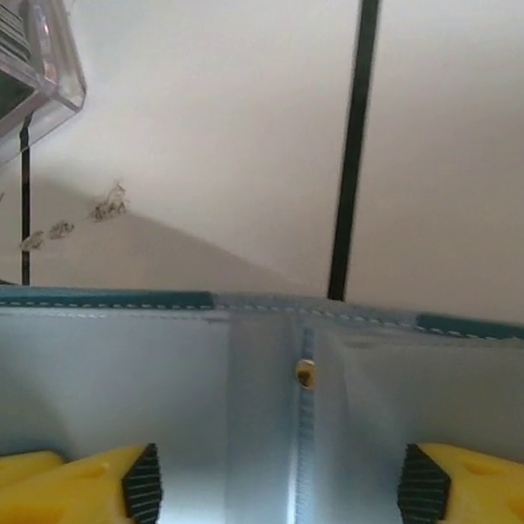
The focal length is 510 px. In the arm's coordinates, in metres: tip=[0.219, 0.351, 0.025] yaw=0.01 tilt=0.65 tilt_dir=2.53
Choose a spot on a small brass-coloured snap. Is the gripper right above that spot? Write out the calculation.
Small brass-coloured snap: at (304, 373)
Spot straight below the gripper: (308, 451)
Gap right in the picture ≈ -0.002 m
Gap up in the picture ≈ 0.015 m
Picture right, in the arm's axes = (cos(yaw), sin(yaw)) = (cos(0.01), sin(0.01)) = (1.000, 0.010)
Picture up, in the arm's axes = (-sin(yaw), cos(yaw)) = (-0.010, 1.000)
Move = gap right × picture right + gap up × picture up = -0.002 × (1.000, 0.010) + 0.015 × (-0.010, 1.000) = (-0.002, 0.015) m
Goal = tip + move = (0.219, 0.351) + (-0.002, 0.015) = (0.217, 0.366) m
Distance to move = √((-0.002)² + 0.015²) = 0.015 m
Lined up (within 0.02 m)? 0.015 < 0.02, so yes
